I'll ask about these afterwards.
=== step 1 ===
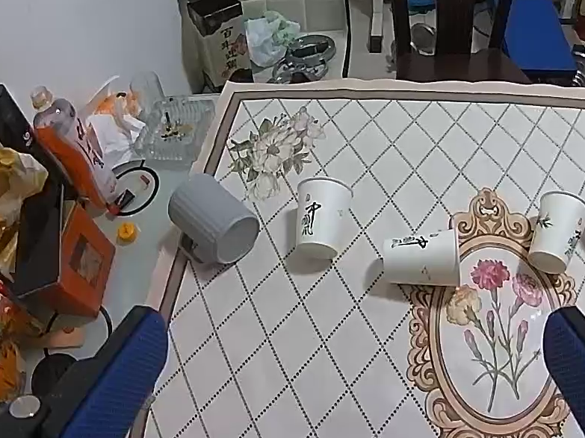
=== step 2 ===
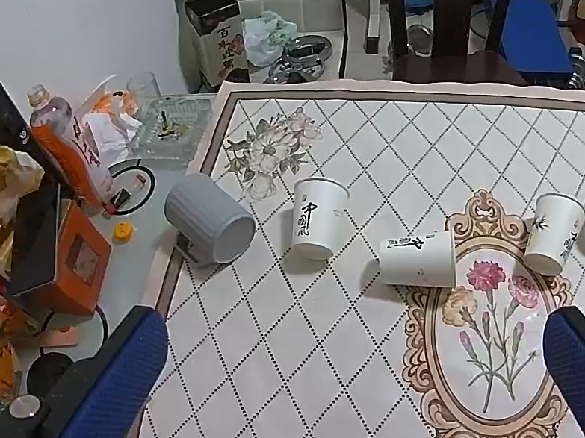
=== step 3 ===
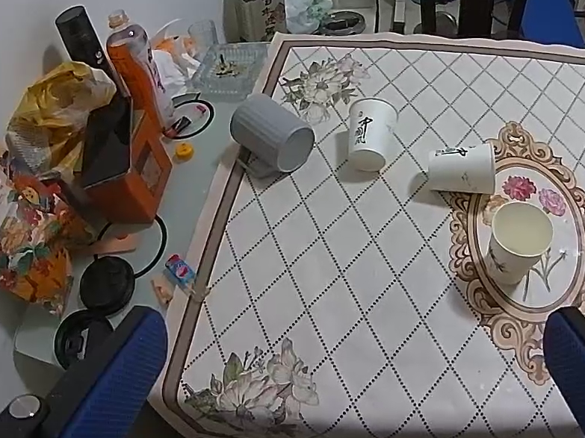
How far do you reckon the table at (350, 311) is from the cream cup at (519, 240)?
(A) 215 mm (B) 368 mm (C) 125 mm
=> (A) 215 mm
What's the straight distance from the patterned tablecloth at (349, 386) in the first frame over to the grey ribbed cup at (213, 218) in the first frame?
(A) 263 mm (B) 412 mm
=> (A) 263 mm
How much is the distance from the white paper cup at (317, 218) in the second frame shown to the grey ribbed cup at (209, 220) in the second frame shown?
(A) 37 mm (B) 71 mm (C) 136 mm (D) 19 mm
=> (C) 136 mm
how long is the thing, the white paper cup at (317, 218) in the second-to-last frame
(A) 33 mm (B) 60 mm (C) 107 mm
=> (C) 107 mm
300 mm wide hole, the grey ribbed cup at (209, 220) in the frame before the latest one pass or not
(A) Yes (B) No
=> (A) Yes
